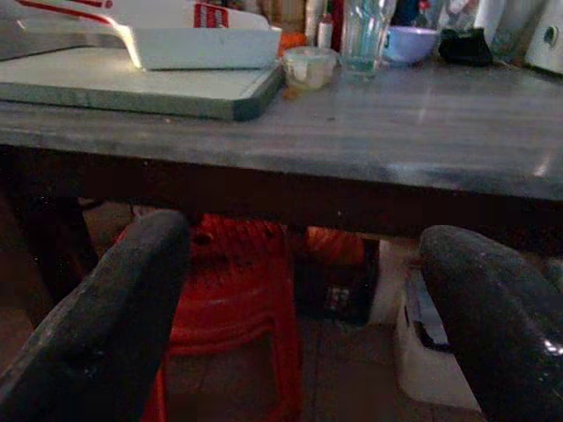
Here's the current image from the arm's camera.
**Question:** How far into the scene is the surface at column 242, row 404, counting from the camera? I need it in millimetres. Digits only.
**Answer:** 829

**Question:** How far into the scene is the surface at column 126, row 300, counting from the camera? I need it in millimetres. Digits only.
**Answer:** 63

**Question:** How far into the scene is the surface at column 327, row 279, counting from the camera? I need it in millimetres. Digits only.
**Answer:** 995

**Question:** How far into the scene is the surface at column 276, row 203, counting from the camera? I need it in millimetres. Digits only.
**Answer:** 330

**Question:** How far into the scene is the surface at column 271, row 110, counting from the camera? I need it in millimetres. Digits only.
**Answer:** 379

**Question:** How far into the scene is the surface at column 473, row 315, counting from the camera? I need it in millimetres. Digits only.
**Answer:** 74

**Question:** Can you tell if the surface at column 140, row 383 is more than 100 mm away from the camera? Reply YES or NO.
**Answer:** NO

